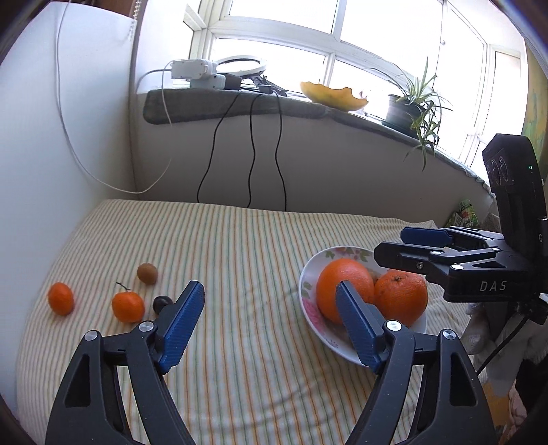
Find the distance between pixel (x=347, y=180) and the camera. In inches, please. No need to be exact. 21
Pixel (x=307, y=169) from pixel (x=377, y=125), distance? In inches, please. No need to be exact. 9
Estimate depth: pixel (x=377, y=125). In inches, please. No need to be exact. 18
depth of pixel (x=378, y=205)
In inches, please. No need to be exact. 23
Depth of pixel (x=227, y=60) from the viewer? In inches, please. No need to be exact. 26
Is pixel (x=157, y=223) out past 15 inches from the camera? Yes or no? no
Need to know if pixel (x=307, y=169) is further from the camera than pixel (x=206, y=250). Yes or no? yes
